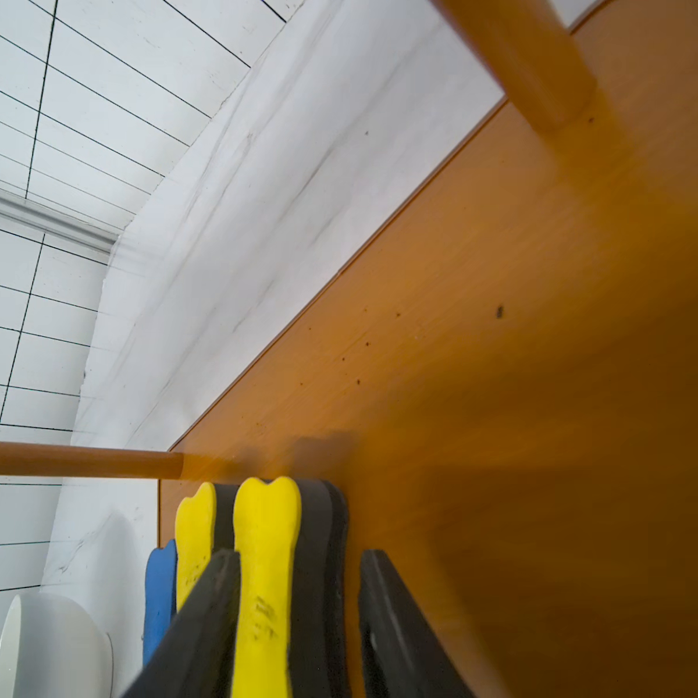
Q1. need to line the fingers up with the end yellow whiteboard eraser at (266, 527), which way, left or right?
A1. My answer: left.

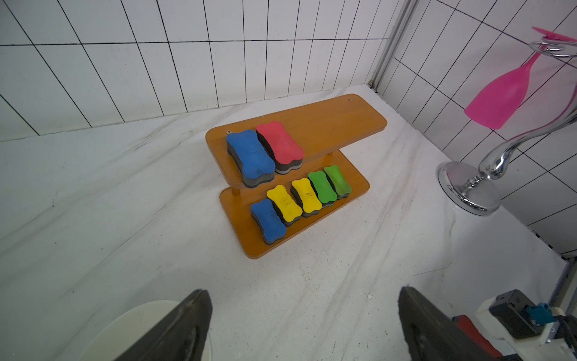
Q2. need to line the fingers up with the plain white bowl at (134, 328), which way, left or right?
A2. My answer: left.

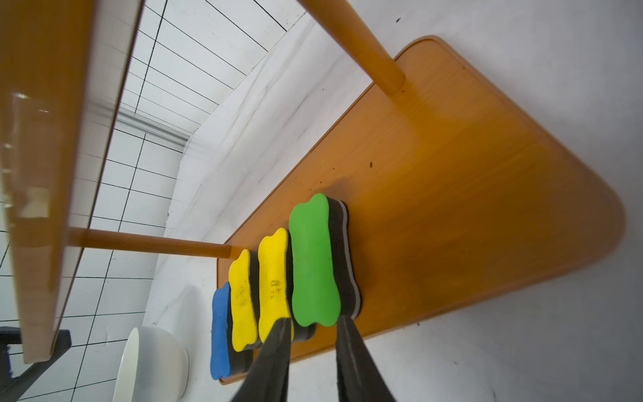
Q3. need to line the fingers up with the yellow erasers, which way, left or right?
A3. My answer: left.

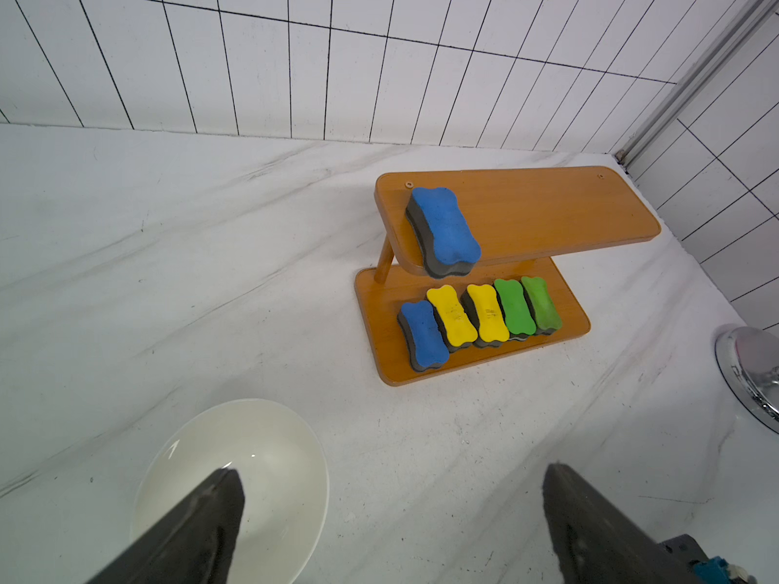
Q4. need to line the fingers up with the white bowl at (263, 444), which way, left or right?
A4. My answer: left.

